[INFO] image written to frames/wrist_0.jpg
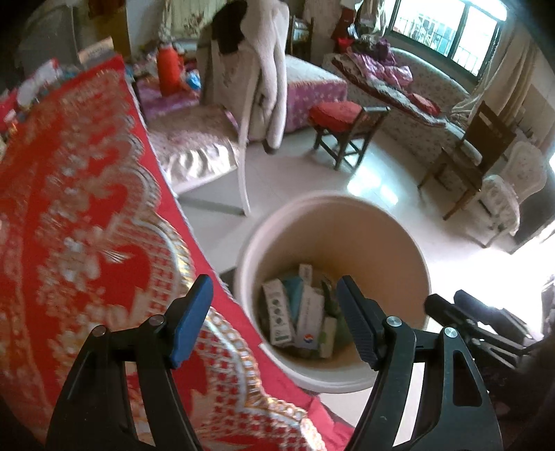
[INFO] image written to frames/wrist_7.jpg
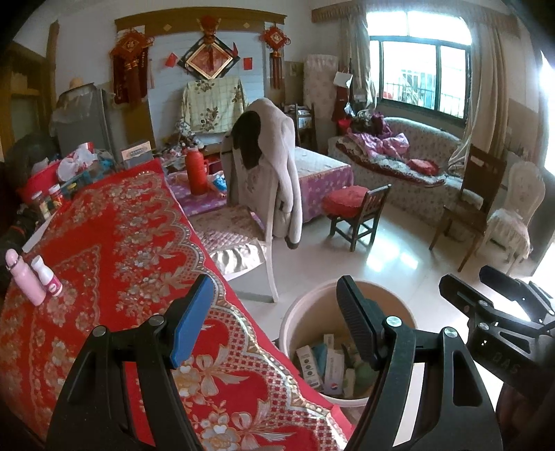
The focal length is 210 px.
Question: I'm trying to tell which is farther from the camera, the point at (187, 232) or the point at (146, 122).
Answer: The point at (146, 122).

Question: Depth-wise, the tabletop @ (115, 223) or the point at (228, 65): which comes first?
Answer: The tabletop @ (115, 223).

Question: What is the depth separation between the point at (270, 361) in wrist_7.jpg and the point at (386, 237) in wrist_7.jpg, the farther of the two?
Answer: 138.0 centimetres.

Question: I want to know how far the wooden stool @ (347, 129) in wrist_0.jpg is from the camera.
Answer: 110.3 centimetres.

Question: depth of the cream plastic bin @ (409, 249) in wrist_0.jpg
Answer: 27.0 centimetres.

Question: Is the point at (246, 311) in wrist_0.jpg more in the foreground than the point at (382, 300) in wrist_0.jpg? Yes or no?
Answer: Yes.

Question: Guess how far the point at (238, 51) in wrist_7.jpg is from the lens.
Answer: 224.6 centimetres.

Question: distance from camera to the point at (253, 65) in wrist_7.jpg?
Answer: 247.6 centimetres.

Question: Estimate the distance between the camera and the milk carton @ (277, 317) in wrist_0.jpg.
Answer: 33.6 centimetres.

